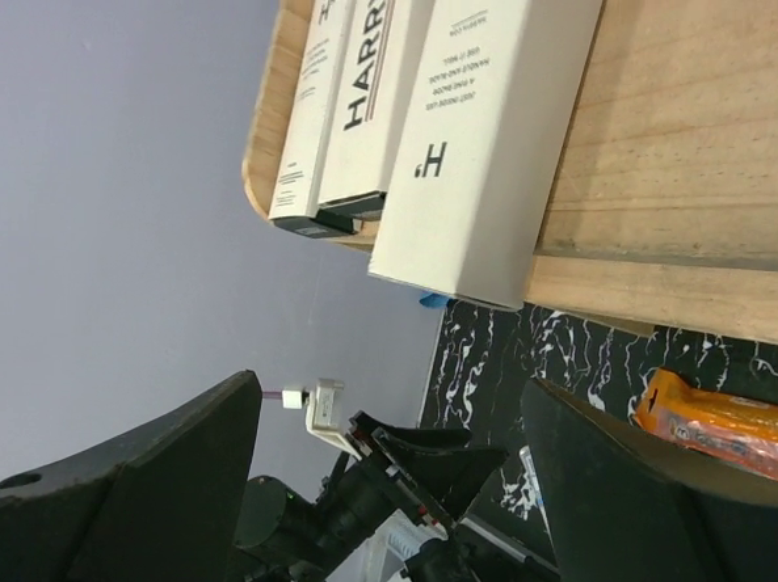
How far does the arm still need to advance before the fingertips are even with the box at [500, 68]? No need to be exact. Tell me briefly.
85 mm forward.

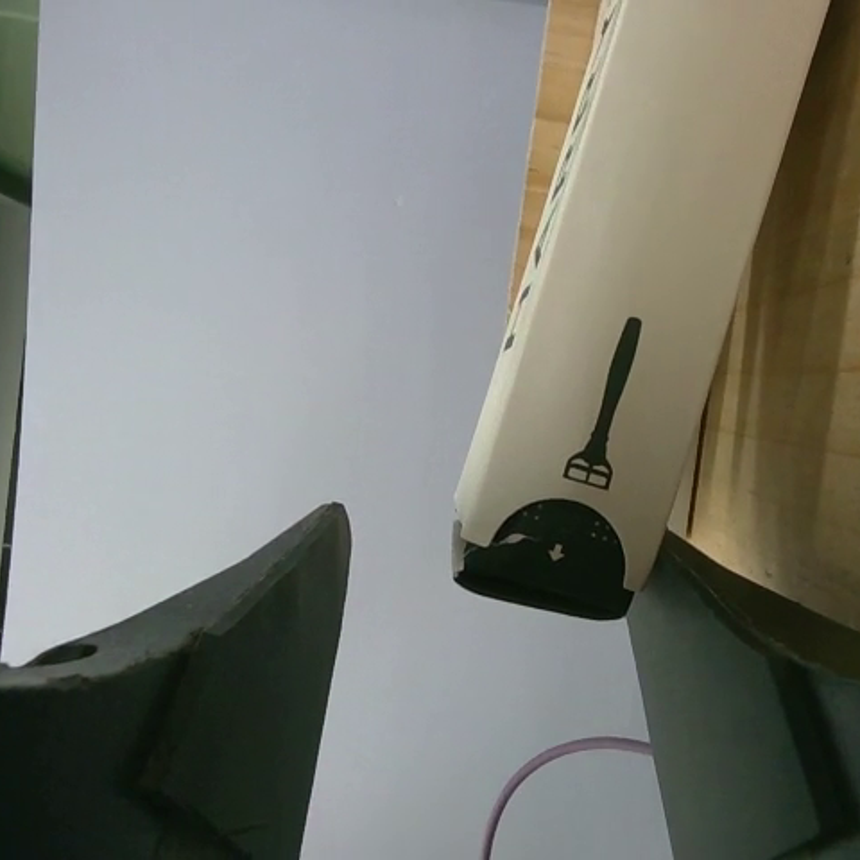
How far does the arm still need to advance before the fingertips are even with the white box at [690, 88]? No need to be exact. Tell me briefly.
25 mm forward.

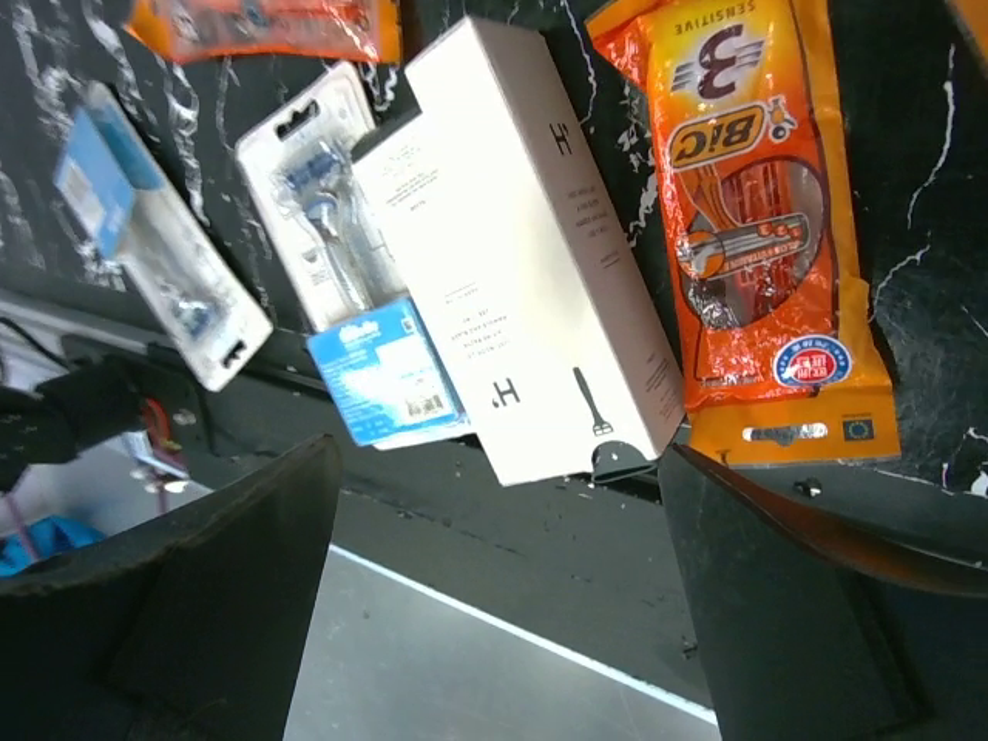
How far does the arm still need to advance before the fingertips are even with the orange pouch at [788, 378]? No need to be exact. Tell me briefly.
59 mm forward.

